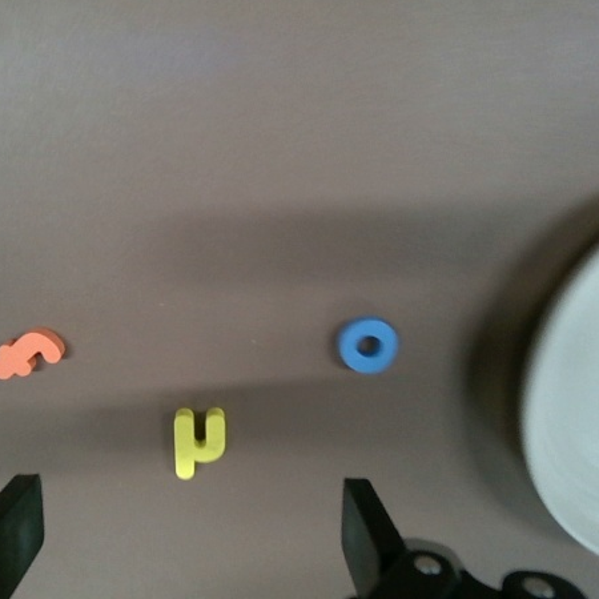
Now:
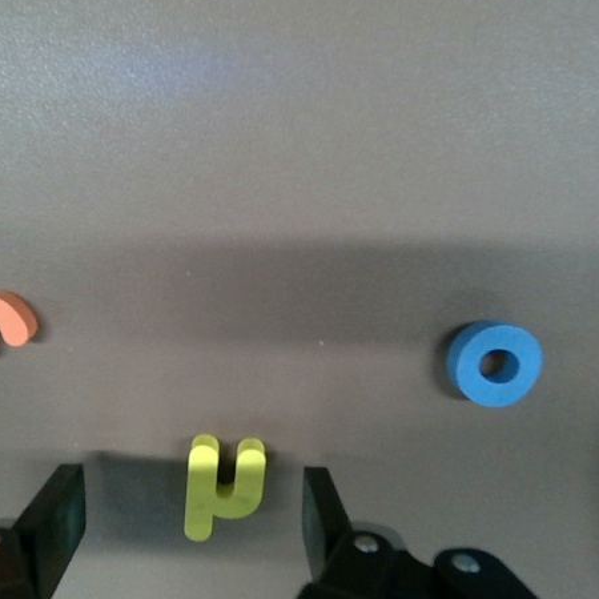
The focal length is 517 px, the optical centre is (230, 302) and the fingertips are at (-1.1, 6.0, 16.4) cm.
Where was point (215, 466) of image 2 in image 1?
[192, 428]
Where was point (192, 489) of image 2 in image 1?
[178, 444]
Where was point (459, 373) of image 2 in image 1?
[345, 353]
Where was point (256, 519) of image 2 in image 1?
[223, 460]
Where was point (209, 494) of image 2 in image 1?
[190, 447]
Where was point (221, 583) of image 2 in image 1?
[205, 506]
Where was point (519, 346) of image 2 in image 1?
[382, 333]
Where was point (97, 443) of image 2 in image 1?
[111, 421]
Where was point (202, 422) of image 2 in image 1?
[181, 399]
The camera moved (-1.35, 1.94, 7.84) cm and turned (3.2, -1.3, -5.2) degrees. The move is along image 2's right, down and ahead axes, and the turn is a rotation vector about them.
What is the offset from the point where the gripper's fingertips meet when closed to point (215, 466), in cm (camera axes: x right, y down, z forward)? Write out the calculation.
In image 1: (192, 428)
Lens distortion: small
Corrected for the turn = (192, 428) rotated by (-3.2, 1.3, 5.2) degrees = (191, 455)
Disparity in x = 191 - 215 = -24 px
Pixels from centre = 191 - 230 = -39 px
Depth = (focal length × move right - pixels from centre × move ahead) / disparity = (517 × (-1.35) - (-39) × 7.84) / (-24) = (-697.95 - (-305.76)) / (-24) = -392.19 / (-24) = 16.3 cm
Right of the camera = (x - centre x) × depth / focal length = (215 - 230) × 16.3 / 517 = -0.5 cm
Down from the camera = (y - centre y) × depth / focal length = (466 - 302) × 16.3 / 517 = 5.2 cm
Offset = (right, down, depth) - fingertips = (-0.5, 5.2, 16.3) - (-1.1, 6.0, 16.4) = (0.6, -0.8, -0.1) cm
Would closing now pinch that exact spot? yes
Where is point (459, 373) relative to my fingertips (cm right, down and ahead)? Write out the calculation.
In image 1: (345, 353)
Lens distortion: small
Corrected for the turn = (345, 353) rotated by (-3.2, 1.3, 5.2) degrees = (352, 394)
Disparity in x = 352 - 459 = -107 px
Pixels from centre = 352 - 230 = 122 px
Depth = (focal length × move right - pixels from centre × move ahead) / disparity = (517 × (-1.35) - 122 × 7.84) / (-107) = (-697.95 - 956.48) / (-107) = -1654.43 / (-107) = 15.5 cm
Right of the camera = (x - centre x) × depth / focal length = (459 - 230) × 15.5 / 517 = 6.9 cm
Down from the camera = (y - centre y) × depth / focal length = (373 - 302) × 15.5 / 517 = 2.1 cm
Offset = (right, down, depth) - fingertips = (6.9, 2.1, 15.5) - (-1.1, 6.0, 16.4) = (8.0, -3.9, -0.9) cm
Would closing now pinch that exact spot? no
